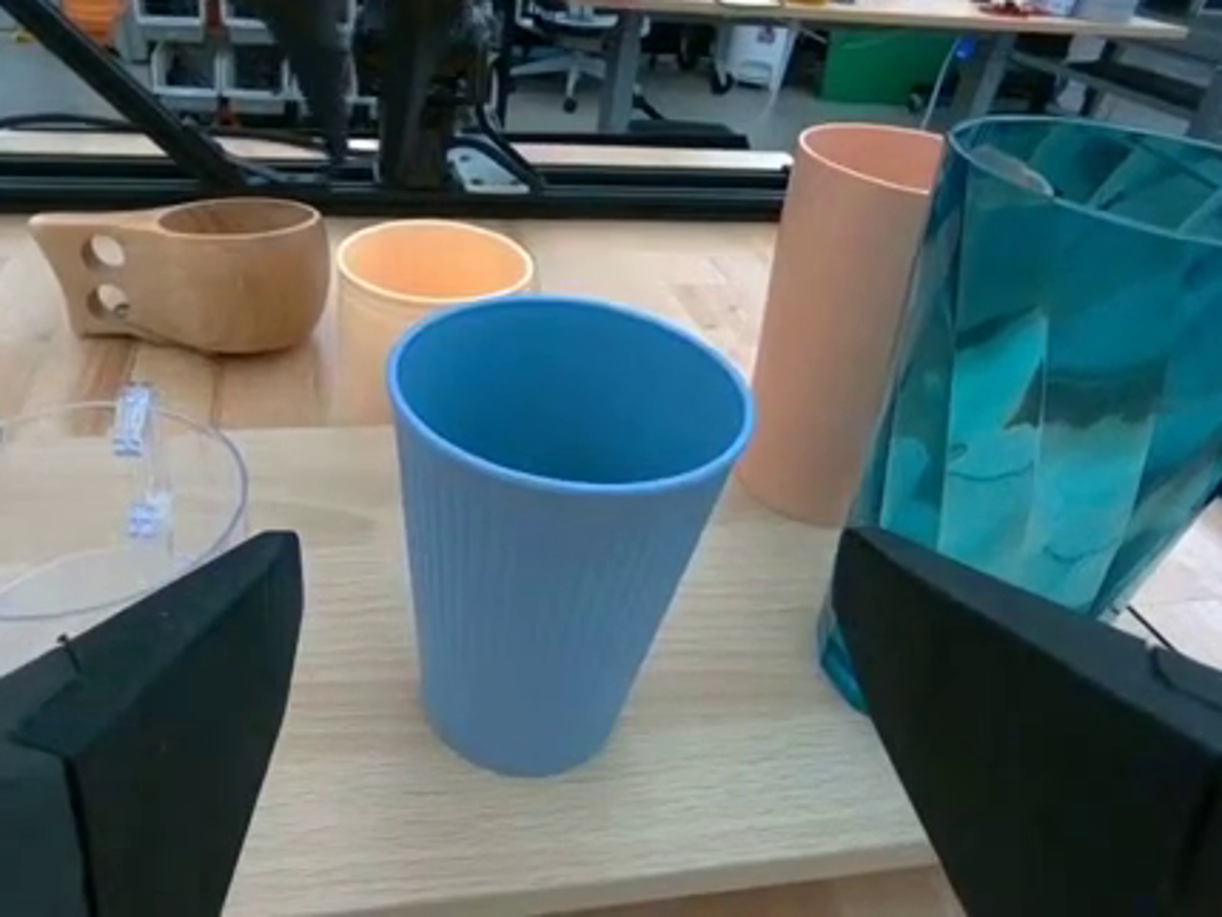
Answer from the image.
In the picture, would the teal tumbler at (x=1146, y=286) be moved right or left to get to the blue cup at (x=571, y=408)?
A: right
B: left
Answer: B
Relative to the teal tumbler, tell me if the tan mug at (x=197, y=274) is right or left in the image.
A: right
B: left
Answer: B
Destination is the teal tumbler. Moving the tan mug there: closer to the camera or farther from the camera?
A: closer
B: farther
Answer: A
Is the tan mug farther from or closer to the camera than the blue cup? State which.
A: closer
B: farther
Answer: B
Does the blue cup span more than 200 mm in width?
A: Yes
B: No
Answer: B
